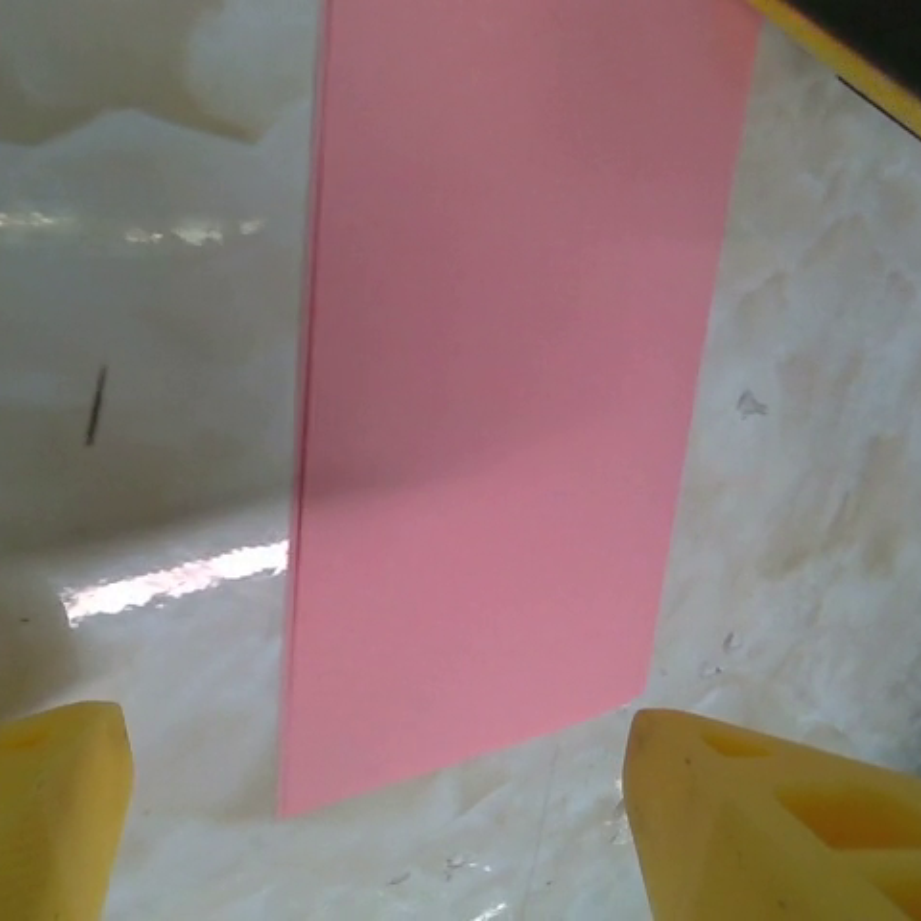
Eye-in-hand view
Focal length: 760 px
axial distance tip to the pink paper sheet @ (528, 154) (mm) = 62
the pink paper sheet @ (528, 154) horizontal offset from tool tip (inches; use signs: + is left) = -0.9
